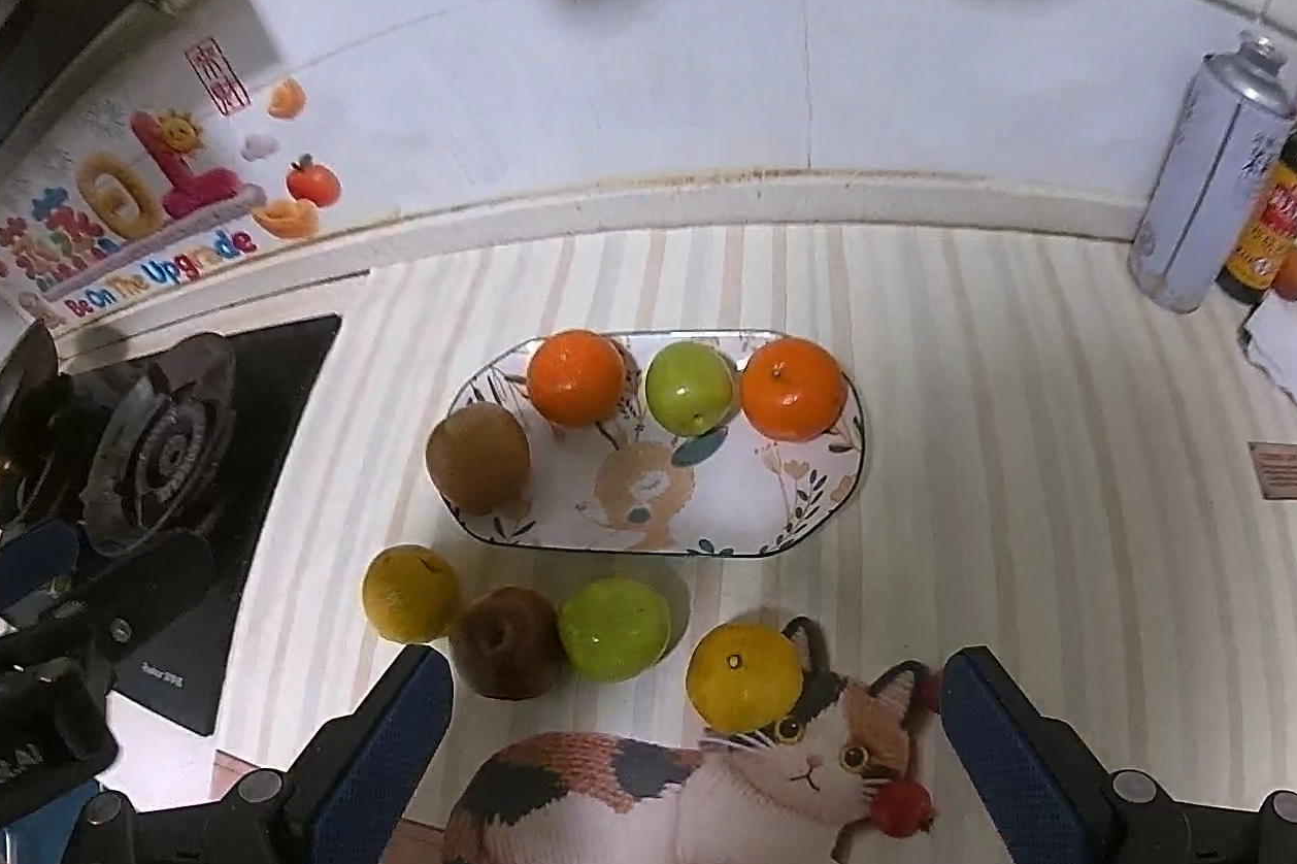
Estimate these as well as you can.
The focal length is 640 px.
Q1. After a left-right flip of the image, is the green apple to the right or left of the brown pear?
A1. left

Q2. From the camera's view, would pushing the brown pear on its left side make it slide toward the green apple?
A2. yes

